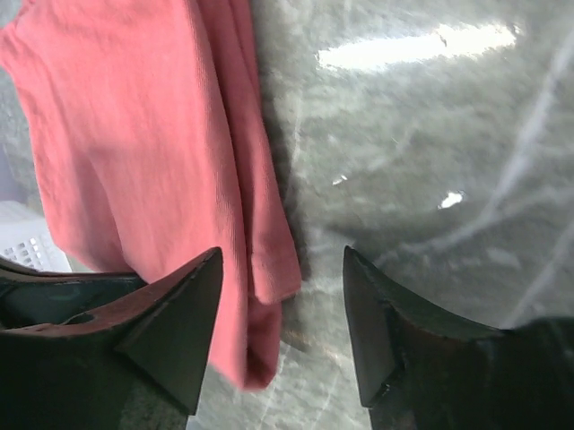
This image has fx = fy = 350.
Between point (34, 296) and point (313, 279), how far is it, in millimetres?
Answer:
189 mm
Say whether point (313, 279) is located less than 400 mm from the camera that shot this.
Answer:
yes
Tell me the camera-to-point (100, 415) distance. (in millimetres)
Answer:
63 mm
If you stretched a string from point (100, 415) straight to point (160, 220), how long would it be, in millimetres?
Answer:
141 mm
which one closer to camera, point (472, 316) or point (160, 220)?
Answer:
point (472, 316)
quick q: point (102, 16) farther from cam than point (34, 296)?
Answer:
no
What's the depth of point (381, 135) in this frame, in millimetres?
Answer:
121 mm
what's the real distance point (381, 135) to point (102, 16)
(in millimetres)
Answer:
151 mm
